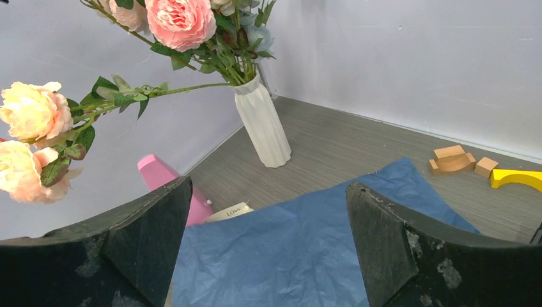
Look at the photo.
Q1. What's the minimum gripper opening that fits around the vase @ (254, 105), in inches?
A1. Maybe 3.1 in.

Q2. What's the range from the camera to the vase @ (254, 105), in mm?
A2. About 584 mm from the camera.

